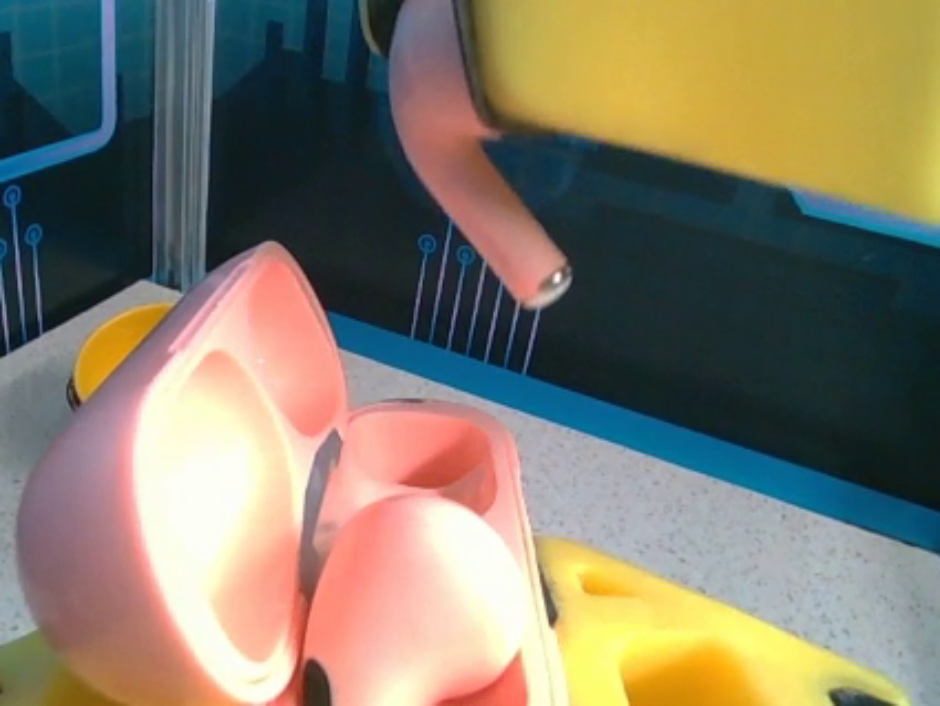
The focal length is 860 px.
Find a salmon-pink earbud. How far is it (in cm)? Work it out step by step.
Position in the image: (421, 609)
Endpoints: (312, 601), (507, 666)
Size in pixels = √((507 - 312)² + (666 - 601)²) = 206 px
True size ≈ 1.4 cm
Depth = focal length · true size / size in pixels = 860 · 1.4 / 206 = 5.8 cm
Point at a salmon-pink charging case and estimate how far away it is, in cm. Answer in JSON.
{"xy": [189, 503], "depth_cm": 5.8}
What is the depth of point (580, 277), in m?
0.722
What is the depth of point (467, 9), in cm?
6.7
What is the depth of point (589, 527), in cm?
59.2
